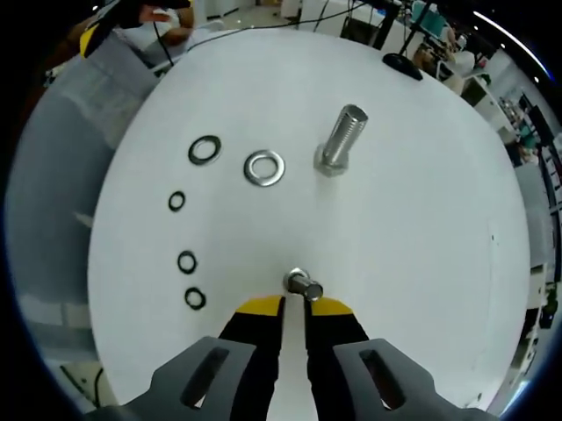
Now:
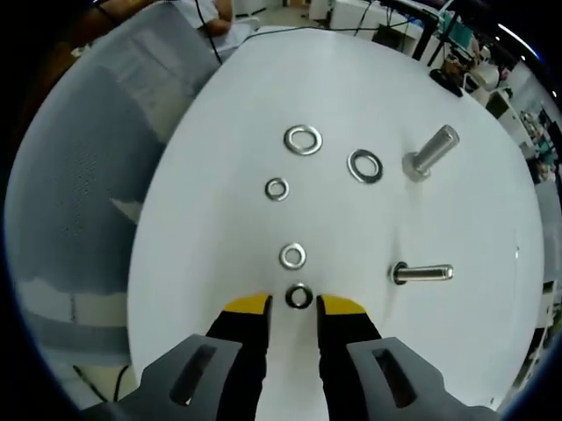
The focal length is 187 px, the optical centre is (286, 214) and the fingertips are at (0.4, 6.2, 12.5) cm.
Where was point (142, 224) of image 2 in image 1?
[95, 236]
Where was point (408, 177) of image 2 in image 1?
[320, 173]
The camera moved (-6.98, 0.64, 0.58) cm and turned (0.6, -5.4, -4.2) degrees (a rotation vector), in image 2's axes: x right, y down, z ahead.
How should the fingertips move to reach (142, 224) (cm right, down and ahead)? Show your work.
In image 1: (95, 236)
Lens distortion: too large to triangulate
Depth by eye ~ 13.6 cm
Right of the camera ~ -13.5 cm
Down from the camera ~ 1.0 cm
Offset = (right, down, depth) - fingertips = (-13.5, 1.0, 13.6) - (0.4, 6.2, 12.5) = (-13.9, -5.2, 1.1) cm
Would closing now pinch that exact spot? no
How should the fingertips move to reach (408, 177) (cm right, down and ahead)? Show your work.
In image 1: (320, 173)
Lens distortion: too large to triangulate
Depth by eye ~ 15.3 cm
Right of the camera ~ 12.0 cm
Down from the camera ~ -3.6 cm
Offset = (right, down, depth) - fingertips = (12.0, -3.6, 15.3) - (0.4, 6.2, 12.5) = (11.6, -9.8, 2.8) cm
Would closing now pinch that exact spot? no
